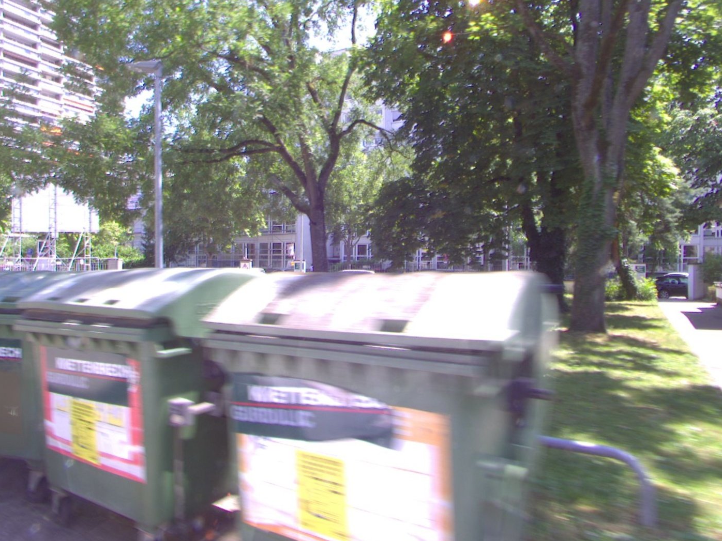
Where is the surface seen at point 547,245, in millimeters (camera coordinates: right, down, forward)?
(5909, -777, 16527)

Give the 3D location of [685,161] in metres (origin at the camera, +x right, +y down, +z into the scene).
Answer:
(19.70, -6.41, 32.14)

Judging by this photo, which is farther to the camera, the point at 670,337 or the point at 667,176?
the point at 667,176

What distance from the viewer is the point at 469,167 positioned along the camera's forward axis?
17223 millimetres

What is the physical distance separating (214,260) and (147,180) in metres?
48.1

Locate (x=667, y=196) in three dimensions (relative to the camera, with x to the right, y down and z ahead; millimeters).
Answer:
(11100, -2596, 19120)

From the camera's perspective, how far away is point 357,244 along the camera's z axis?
60.0 m

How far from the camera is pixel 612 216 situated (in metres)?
9.73

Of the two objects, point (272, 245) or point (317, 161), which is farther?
point (272, 245)

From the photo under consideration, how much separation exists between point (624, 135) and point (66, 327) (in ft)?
33.6

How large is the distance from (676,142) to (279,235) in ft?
122

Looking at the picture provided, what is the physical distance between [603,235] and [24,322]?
954 cm

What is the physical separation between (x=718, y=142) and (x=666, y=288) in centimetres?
838

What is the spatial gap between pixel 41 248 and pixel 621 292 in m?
49.0

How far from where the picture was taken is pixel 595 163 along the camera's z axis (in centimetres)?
973

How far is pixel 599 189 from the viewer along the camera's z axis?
32.0 feet

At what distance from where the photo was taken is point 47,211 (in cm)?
2754

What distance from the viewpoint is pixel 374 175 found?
21400 millimetres

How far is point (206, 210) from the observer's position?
804 inches

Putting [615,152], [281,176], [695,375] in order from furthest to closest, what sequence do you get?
[281,176]
[615,152]
[695,375]

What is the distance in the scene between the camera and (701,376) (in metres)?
6.83

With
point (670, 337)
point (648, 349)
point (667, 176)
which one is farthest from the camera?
point (667, 176)

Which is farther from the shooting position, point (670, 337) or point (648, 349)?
point (670, 337)
